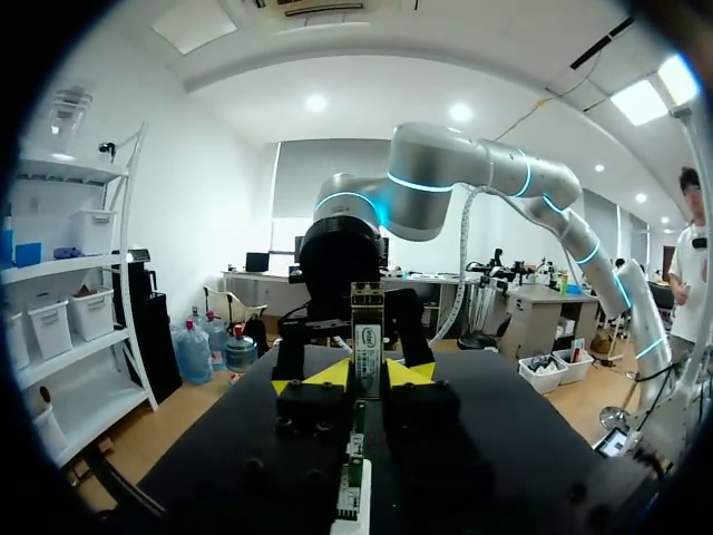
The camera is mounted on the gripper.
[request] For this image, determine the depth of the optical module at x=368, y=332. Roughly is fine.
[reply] Around 11 centimetres.
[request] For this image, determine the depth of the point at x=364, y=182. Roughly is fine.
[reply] Around 34 centimetres.
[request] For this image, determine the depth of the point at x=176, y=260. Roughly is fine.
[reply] Around 165 centimetres.
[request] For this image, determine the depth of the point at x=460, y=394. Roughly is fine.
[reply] Around 44 centimetres.
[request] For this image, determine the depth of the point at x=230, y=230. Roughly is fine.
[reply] Around 252 centimetres.
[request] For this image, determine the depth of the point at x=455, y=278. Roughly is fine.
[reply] Around 259 centimetres.
